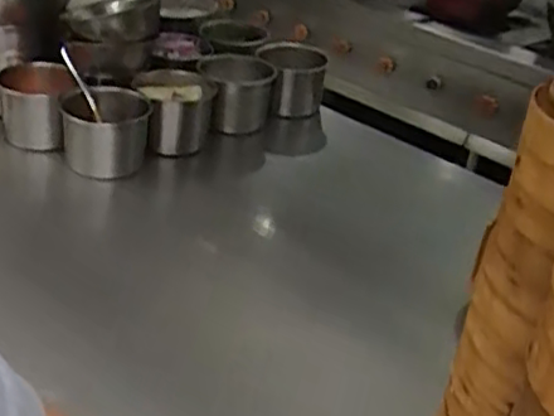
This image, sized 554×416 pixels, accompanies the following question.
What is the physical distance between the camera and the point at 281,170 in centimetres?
111.8

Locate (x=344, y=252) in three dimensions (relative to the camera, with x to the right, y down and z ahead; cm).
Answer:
(8.3, 5.5, 94.3)

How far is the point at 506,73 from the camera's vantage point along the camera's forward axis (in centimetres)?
184.3

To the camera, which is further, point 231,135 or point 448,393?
point 231,135

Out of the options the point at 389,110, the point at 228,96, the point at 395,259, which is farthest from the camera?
the point at 389,110

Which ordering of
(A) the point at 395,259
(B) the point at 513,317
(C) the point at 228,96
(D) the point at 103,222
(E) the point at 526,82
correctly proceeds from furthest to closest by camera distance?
1. (E) the point at 526,82
2. (C) the point at 228,96
3. (D) the point at 103,222
4. (A) the point at 395,259
5. (B) the point at 513,317

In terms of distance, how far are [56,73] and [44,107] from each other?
0.06 metres

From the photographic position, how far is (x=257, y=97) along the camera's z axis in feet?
3.60

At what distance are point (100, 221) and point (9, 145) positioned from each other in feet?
0.69

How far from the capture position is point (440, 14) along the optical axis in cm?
208.6

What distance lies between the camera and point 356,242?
94.5 centimetres

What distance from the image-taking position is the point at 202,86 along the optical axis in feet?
3.53

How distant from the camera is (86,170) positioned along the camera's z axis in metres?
0.99

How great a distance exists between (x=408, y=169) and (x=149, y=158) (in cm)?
39.8

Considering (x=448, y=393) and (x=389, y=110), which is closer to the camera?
(x=448, y=393)

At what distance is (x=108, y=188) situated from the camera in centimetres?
98.6

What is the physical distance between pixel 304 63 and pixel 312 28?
3.484ft

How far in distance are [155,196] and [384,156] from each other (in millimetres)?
391

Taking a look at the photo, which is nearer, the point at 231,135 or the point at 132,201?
the point at 132,201

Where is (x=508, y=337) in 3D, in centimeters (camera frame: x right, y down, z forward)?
(15.9, 8.9, 53.1)

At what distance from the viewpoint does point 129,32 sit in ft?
3.48

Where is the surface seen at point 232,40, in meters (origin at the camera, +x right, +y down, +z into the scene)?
(-0.073, -0.272, 1.237)

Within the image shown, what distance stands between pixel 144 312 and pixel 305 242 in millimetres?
238
